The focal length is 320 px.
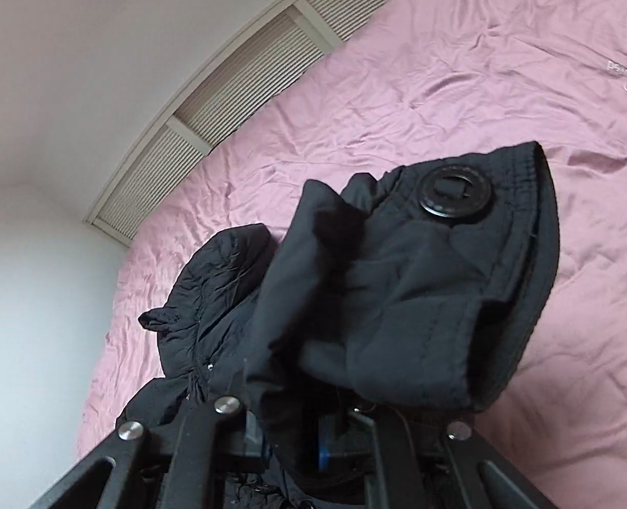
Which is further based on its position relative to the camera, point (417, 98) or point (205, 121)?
point (205, 121)

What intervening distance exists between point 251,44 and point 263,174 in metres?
0.73

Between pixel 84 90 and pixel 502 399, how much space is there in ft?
5.25

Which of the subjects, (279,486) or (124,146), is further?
(124,146)

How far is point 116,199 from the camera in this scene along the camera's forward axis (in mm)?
1381

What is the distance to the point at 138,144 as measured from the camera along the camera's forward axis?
3.965 ft

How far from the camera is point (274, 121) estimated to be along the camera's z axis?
0.88 meters

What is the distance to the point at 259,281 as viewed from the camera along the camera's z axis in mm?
494

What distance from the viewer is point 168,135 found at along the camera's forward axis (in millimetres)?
1228

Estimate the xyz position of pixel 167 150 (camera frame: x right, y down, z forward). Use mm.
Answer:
(-662, -482, 1274)

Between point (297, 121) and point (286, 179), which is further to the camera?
point (297, 121)

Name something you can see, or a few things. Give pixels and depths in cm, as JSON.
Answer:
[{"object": "slatted white panel", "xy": [248, 70], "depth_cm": 112.5}]

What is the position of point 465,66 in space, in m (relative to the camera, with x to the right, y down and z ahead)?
(0.294, -0.356, 0.469)

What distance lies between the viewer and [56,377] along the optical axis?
0.87m

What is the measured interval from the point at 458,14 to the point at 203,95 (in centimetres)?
103.5

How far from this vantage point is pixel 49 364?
877mm

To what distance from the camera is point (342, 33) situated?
1.05 m

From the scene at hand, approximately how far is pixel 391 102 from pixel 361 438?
2.073 feet
